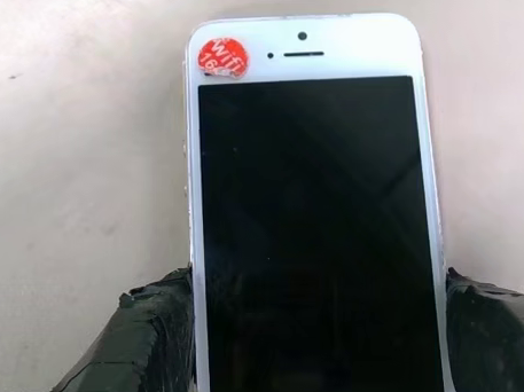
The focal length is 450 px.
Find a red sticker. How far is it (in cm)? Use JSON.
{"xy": [224, 56], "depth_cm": 10.5}
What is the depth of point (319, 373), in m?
0.094
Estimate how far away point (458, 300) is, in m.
0.092
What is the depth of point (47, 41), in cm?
11.3
